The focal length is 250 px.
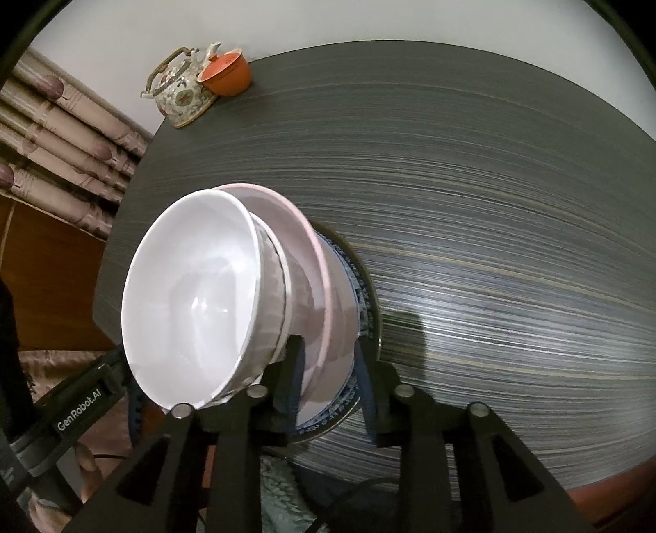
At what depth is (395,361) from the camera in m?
0.197

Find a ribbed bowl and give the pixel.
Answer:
(271,312)

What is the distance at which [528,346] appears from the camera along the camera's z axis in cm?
16.2

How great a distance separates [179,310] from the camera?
0.156 m

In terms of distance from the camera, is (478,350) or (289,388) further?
(478,350)

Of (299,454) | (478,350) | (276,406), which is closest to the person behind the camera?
(276,406)

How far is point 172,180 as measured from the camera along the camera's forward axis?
1.083 ft

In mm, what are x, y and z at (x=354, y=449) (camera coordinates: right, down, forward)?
(24, 155, 190)

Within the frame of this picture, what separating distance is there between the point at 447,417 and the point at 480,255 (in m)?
0.166

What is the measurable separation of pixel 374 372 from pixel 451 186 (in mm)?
195

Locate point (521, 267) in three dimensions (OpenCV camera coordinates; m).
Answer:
(0.173, -0.009, 0.176)

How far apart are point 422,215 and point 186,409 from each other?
221 millimetres

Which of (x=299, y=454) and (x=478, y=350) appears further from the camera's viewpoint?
(x=299, y=454)

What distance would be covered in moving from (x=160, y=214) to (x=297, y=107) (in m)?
0.261

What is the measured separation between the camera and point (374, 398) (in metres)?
0.080

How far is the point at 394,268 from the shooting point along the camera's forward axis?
21.0cm

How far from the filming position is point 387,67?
257 mm

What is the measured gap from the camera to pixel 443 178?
211 mm
